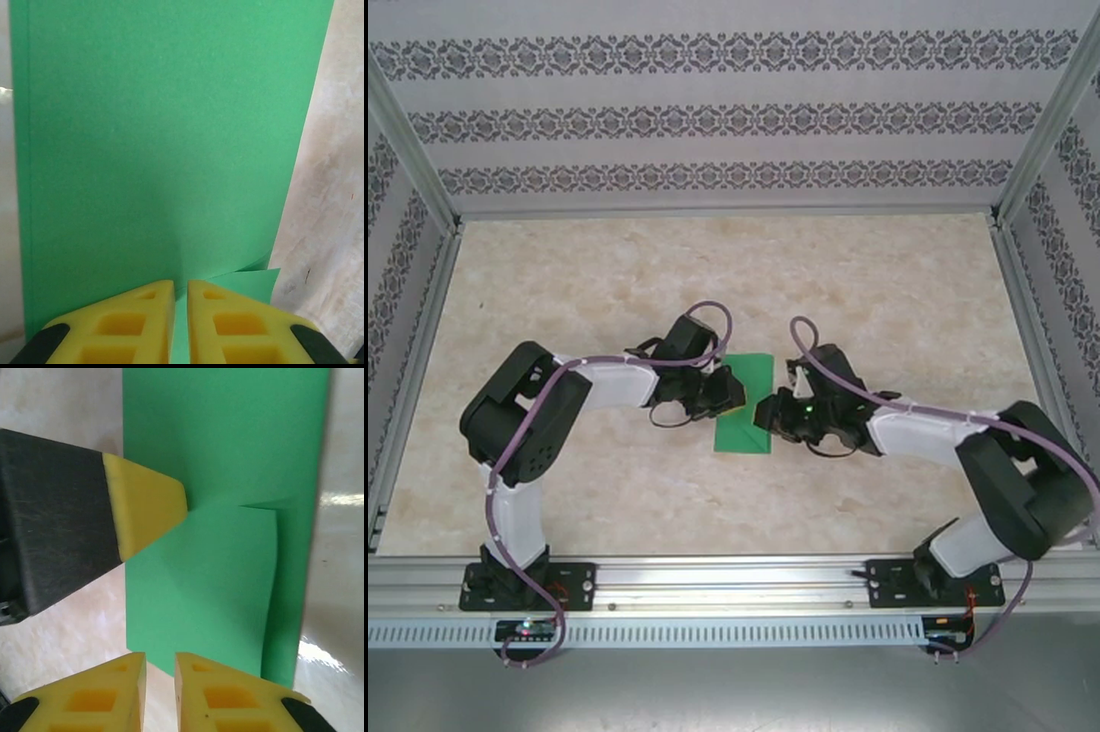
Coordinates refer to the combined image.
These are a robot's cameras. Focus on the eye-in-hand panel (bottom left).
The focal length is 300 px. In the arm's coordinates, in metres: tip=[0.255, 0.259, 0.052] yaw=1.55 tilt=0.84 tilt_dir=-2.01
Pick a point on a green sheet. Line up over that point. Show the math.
Green sheet: pixel (212, 588)
Spot straight below the gripper: (230, 630)
Gap right in the picture ~ -0.008 m
Gap up in the picture ~ 0.017 m
Picture right, in the arm's axes = (cos(yaw), sin(yaw)) = (cos(1.55), sin(1.55)) = (0.021, 1.000)
Picture up, in the arm's axes = (-sin(yaw), cos(yaw)) = (-1.000, 0.021)
Move = gap right * picture right + gap up * picture up = -0.008 * (0.021, 1.000) + 0.017 * (-1.000, 0.021) = (-0.017, -0.008) m
New position = tip + move = (0.255, 0.259) + (-0.017, -0.008) = (0.238, 0.251) m
Length of the move = sqrt((-0.017)**2 + (-0.008)**2) = 0.019 m
Lined up before moving (within 0.02 m)? 0.019 < 0.02, so yes
